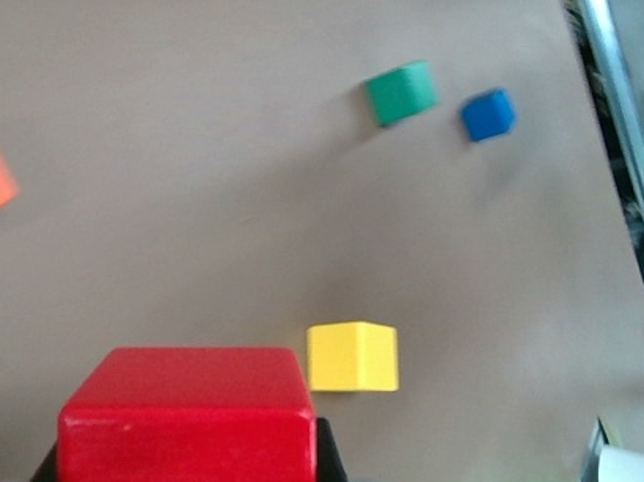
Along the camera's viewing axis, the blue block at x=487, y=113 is 802 mm out.
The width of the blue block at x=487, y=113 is 68 mm.
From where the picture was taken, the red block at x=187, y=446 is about 115 mm away.
